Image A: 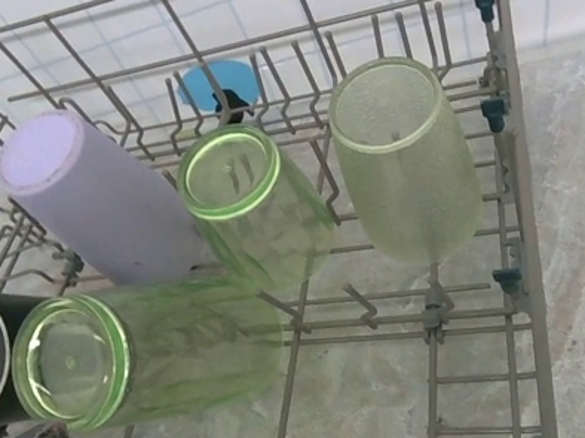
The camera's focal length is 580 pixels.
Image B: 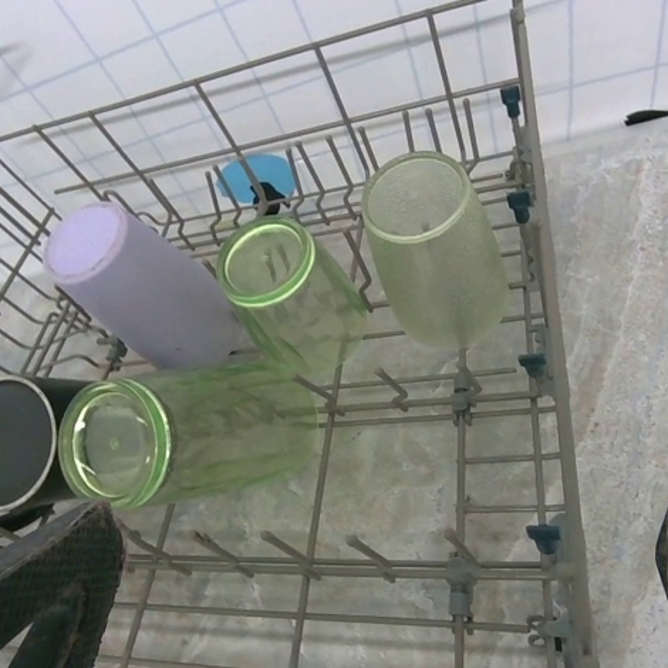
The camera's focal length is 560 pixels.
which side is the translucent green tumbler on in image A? Left.
